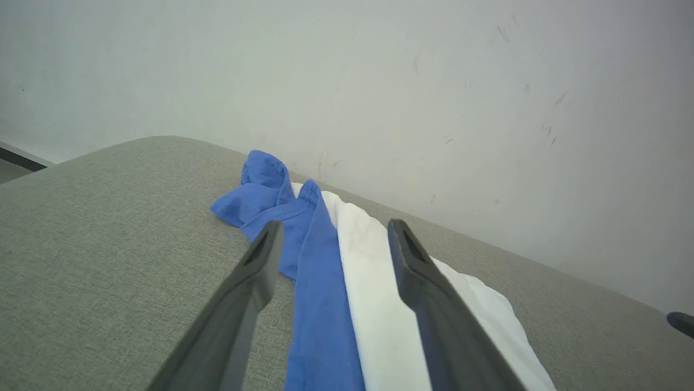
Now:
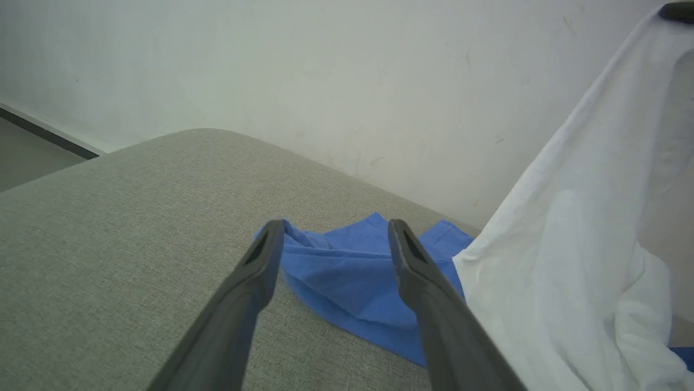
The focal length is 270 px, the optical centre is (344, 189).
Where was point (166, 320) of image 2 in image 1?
[118, 322]
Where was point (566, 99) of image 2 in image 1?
[505, 101]
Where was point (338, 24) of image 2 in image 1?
[294, 32]
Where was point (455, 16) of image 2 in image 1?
[403, 26]
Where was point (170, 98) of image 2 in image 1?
[124, 106]
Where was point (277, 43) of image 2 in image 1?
[234, 50]
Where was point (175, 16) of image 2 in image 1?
[128, 22]
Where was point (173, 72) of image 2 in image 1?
[127, 79]
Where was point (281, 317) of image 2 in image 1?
hidden
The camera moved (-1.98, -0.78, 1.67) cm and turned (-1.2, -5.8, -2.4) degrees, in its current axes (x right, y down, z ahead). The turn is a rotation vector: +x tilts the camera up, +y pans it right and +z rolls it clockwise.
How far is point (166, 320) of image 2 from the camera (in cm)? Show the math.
In image 1: (118, 322)
Lens distortion: too large to triangulate
Depth ~ 17.9 cm
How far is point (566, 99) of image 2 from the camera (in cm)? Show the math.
In image 1: (505, 101)
Lens distortion: too large to triangulate
Depth ~ 43.1 cm
